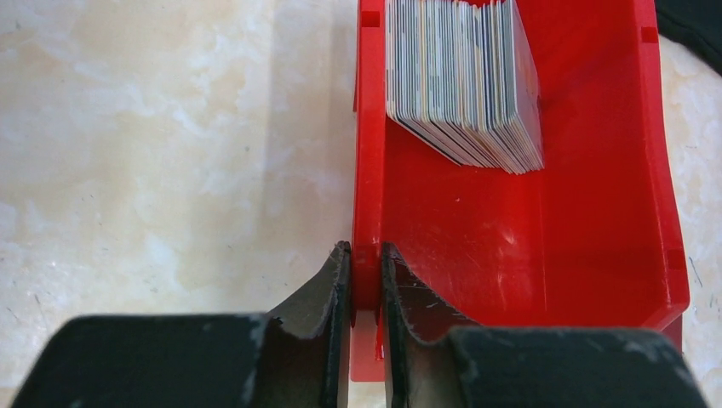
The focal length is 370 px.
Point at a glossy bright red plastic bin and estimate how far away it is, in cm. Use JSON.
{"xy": [545, 246], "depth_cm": 20.2}
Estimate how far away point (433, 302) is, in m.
0.086
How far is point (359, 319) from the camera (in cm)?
12.9
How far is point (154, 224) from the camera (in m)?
0.174
